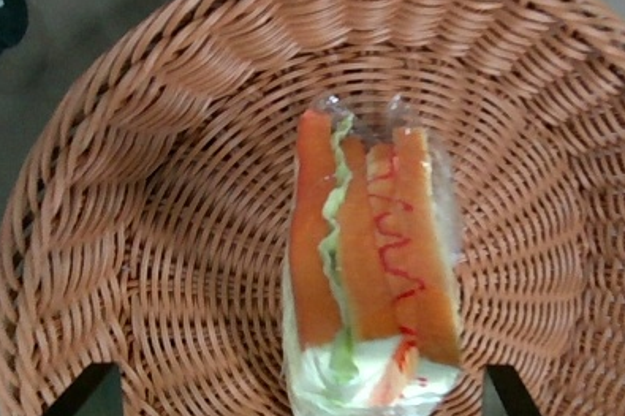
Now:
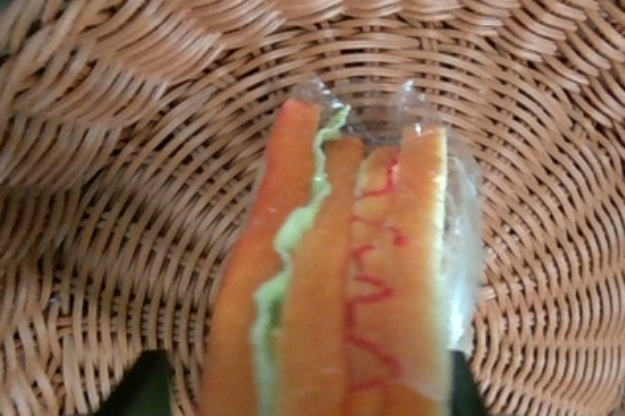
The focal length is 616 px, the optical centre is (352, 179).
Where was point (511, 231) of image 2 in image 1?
[479, 209]
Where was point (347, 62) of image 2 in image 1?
[348, 79]
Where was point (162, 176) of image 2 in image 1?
[207, 170]
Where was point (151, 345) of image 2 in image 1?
[200, 301]
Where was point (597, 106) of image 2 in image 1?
[545, 110]
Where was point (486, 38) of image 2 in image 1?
[457, 58]
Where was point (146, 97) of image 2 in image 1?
[196, 110]
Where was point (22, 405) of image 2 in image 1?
[104, 347]
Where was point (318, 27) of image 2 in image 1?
[326, 53]
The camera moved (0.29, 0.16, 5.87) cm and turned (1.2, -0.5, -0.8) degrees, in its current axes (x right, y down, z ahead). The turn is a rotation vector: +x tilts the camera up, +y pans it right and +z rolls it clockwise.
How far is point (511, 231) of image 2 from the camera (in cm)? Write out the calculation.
In image 1: (479, 209)
Lens distortion: small
With the camera's turn undone = (479, 209) rotated by (-1.2, 0.5, 0.8) degrees = (484, 224)
Parallax in x = 484 - 511 = -27 px
Pixels from centre = 484 - 352 = 132 px
Depth = (focal length × move right - pixels from centre × move ahead) / parallax = (616 × 0.29 - 132 × 5.87) / (-27) = (178.64 - 774.84) / (-27) = -596.2 / (-27) = 22.1 cm
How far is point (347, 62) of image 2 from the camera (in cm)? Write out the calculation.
In image 1: (348, 79)
Lens distortion: small
With the camera's turn undone = (348, 79) rotated by (-1.2, 0.5, 0.8) degrees = (355, 92)
Parallax in y = 92 - 62 = 30 px
Pixels from centre = 92 - 179 = -87 px
Depth = (focal length × move down - pixels from centre × move ahead) / parallax = (616 × 0.16 - (-87) × 5.87) / 30 = (98.56 - (-510.69)) / 30 = 609.25 / 30 = 20.3 cm
